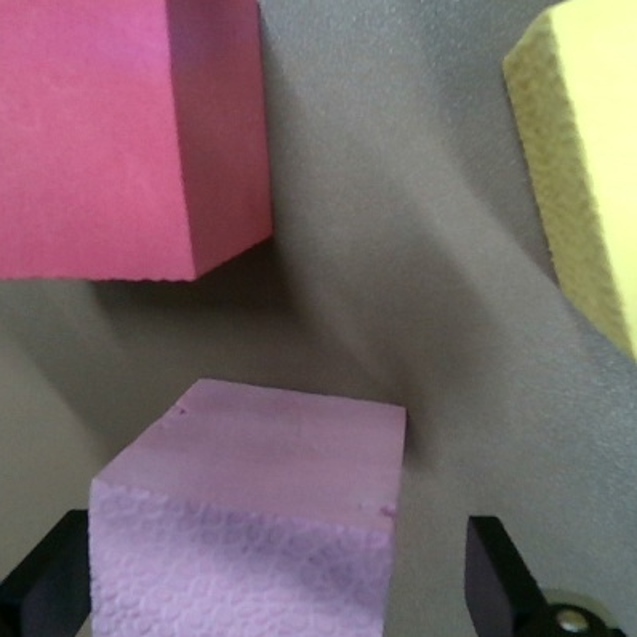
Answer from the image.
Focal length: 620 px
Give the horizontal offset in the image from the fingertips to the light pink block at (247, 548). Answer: About 4 mm left, I think.
